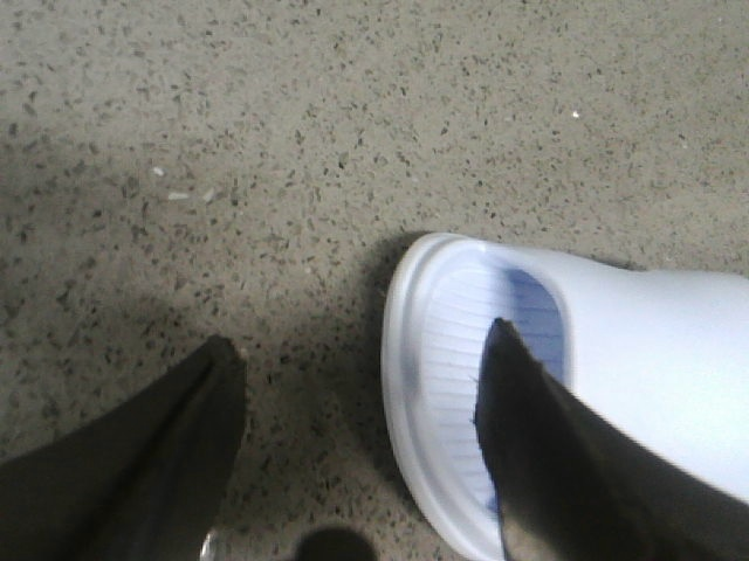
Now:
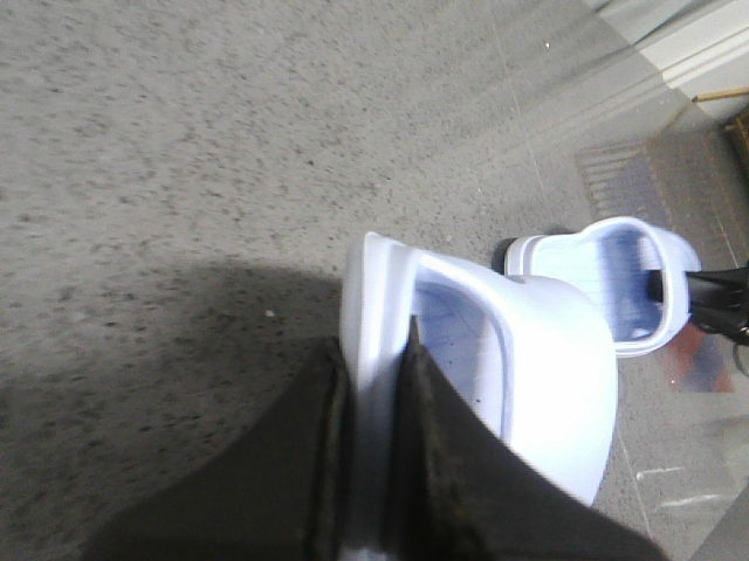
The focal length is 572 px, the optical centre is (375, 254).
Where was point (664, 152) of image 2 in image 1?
out of view
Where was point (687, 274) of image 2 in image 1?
out of view
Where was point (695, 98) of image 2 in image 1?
out of view
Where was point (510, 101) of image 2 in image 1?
out of view
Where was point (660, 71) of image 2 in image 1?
out of view
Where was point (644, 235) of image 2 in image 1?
out of view
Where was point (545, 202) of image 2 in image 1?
out of view
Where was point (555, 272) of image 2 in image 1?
out of view
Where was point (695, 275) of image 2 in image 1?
out of view
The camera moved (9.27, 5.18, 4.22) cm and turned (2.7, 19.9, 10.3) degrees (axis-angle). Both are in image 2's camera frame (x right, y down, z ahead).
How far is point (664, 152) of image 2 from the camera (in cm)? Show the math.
Match in image 1: out of view, so can't triangulate
Estimated depth ~ 83.6 cm
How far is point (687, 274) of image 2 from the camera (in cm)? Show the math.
Match in image 1: out of view, so can't triangulate
Estimated depth ~ 46.8 cm
